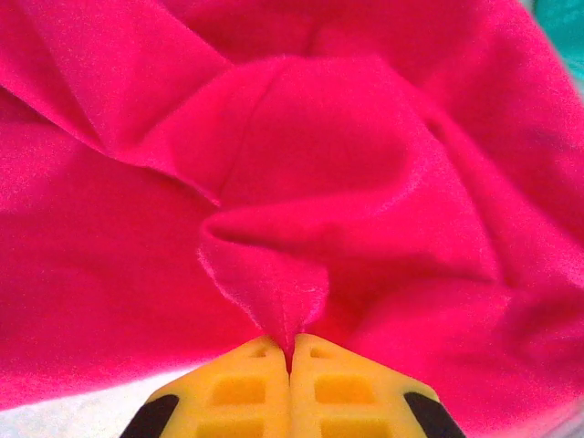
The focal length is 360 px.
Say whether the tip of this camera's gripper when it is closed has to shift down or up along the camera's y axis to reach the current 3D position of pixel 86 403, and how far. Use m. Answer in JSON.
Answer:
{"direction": "down", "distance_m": 0.045}

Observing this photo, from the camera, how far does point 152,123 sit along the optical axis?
13.4 centimetres

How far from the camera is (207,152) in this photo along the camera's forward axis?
142 mm

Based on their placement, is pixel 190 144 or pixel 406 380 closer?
pixel 406 380

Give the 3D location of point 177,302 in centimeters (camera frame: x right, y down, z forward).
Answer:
(-4.6, 3.4, 15.0)

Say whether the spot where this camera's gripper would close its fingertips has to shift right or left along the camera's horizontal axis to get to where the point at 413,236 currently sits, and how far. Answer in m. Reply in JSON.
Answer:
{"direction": "right", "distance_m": 0.053}

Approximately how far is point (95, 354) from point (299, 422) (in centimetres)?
11.2

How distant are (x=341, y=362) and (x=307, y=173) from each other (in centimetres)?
8.6

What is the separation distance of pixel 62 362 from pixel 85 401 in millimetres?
33

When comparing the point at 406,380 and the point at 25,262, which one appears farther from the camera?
the point at 25,262

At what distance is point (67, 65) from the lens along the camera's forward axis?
0.12 m

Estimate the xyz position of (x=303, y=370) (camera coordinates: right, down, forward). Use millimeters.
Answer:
(3, 30, 71)

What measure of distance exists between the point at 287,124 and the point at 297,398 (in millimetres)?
106

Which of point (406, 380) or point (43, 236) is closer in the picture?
point (406, 380)

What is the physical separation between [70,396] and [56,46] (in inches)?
5.42

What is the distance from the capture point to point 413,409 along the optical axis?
5.8 cm

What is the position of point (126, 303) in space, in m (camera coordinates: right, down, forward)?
(-0.065, 0.034, 0.145)

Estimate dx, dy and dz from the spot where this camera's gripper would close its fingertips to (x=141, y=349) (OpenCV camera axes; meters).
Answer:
(-0.058, 0.016, 0.048)

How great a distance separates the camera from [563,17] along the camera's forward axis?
10.41 inches

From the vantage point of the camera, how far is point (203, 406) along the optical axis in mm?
60

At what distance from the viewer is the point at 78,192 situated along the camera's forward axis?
142 millimetres

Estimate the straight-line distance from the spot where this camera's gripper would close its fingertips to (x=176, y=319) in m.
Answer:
0.07

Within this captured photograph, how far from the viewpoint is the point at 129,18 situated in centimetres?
12.4

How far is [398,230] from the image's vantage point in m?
0.15

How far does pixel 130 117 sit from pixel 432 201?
0.12 m
